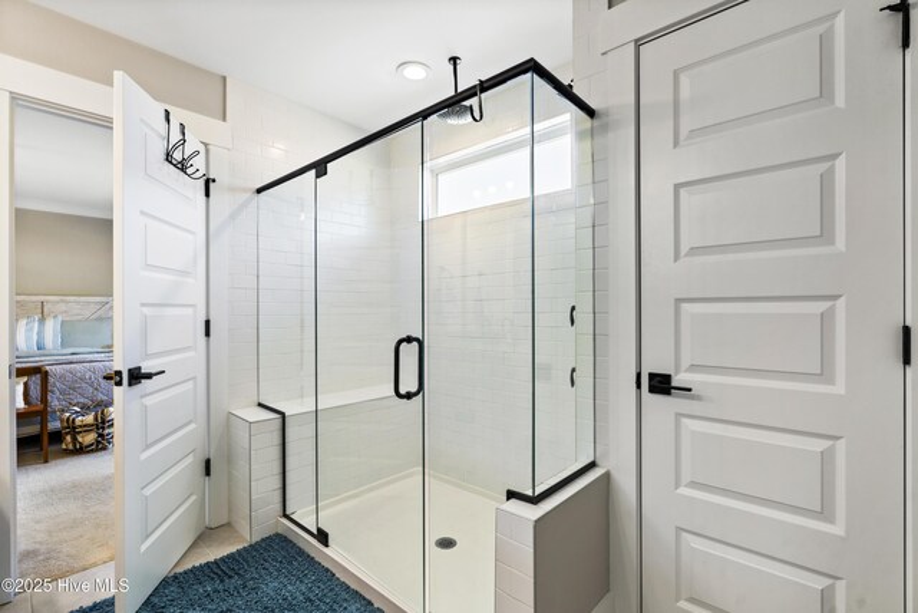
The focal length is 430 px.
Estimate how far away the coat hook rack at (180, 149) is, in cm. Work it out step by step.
Opposite edges: (163, 110), (206, 178)
Real span ~ 40.9 cm
Span in the image = sqrt((206 - 163)**2 + (178 - 110)**2) = 80 px
Distance = focal length * real span / span in the image = 430 * 40.9 / 80 = 219.8 cm
